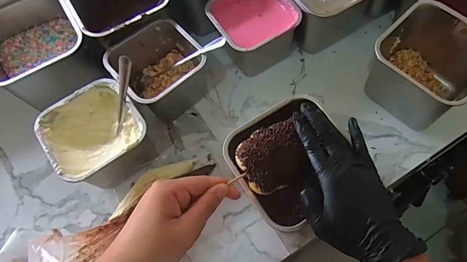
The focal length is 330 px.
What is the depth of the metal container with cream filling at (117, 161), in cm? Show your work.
Opposite edges: (51, 165), (140, 111)
True size ≈ 14.5 cm
Size in pixels = √((140 − 51)² + (165 − 111)²) = 104 px
Distance = focal length × true size ÷ size in pixels = 330 × 14.5 ÷ 104 = 46.0 cm
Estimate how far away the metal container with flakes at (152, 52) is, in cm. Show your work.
Opposite edges: (132, 34), (194, 104)
True size ≈ 14.2 cm
Size in pixels = √((194 − 132)² + (104 − 34)²) = 94 px
Distance = focal length × true size ÷ size in pixels = 330 × 14.2 ÷ 94 = 49.9 cm
